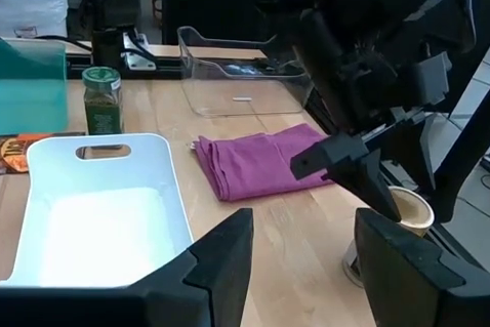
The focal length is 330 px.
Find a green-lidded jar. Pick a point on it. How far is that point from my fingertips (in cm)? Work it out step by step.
Where the fingertips would meet: at (302, 219), depth ≈ 10.9 cm
Green-lidded jar: at (101, 78), depth ≈ 41.8 cm
Forward = object depth - fingertip depth = 41.8 - 10.9 = 30.9 cm
Right of the fingertips ≈ -22.4 cm
Down from the fingertips ≈ -12.5 cm
Distance = √(forward² + right² + down²) = √(30.9² + (-22.4)² + (-12.5)²) = 40.2 cm
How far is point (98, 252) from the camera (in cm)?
34.6
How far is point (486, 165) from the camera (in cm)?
241.7
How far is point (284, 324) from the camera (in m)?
0.327
